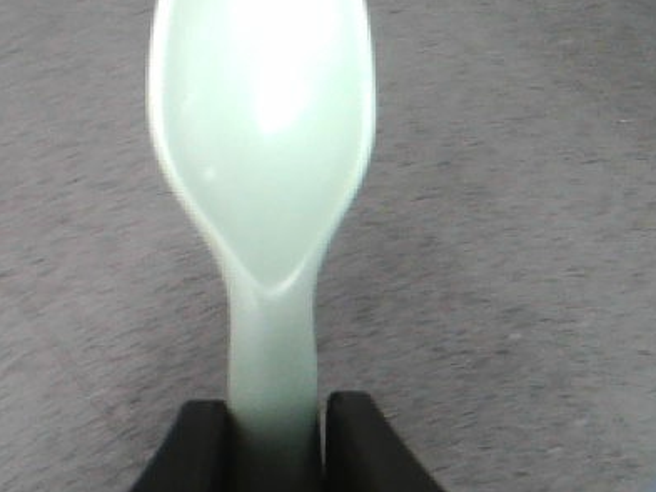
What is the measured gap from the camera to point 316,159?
129mm

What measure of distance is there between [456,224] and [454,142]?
5.6 cm

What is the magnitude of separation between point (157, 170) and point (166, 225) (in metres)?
0.04

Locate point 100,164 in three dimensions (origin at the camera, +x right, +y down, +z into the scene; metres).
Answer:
(-0.131, -0.047, 0.470)

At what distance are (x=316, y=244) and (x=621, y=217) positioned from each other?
0.40 m

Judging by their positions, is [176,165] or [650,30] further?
[650,30]

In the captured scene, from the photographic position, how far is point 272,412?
0.402ft

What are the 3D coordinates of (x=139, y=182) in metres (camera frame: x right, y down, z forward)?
(-0.108, -0.036, 0.468)

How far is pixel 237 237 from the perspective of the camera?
12.6cm

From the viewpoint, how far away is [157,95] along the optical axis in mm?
125

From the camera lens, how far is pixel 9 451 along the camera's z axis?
1.307ft

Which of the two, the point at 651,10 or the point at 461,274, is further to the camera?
the point at 651,10

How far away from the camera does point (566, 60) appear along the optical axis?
0.54 meters

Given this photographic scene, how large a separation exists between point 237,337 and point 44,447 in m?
0.32

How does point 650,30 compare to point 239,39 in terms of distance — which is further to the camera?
point 650,30

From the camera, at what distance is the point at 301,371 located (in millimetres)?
126

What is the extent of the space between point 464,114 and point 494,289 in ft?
0.38

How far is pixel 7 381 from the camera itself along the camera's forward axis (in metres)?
0.41

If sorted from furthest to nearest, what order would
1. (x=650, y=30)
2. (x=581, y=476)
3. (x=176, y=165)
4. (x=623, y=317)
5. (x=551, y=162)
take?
(x=650, y=30)
(x=551, y=162)
(x=623, y=317)
(x=581, y=476)
(x=176, y=165)

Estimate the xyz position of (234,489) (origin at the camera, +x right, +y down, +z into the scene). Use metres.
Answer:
(-0.014, 0.036, 0.122)

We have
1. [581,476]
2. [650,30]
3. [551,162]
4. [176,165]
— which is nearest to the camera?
[176,165]

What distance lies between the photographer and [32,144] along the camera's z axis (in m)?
0.47

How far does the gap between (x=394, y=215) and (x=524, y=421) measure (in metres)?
0.13
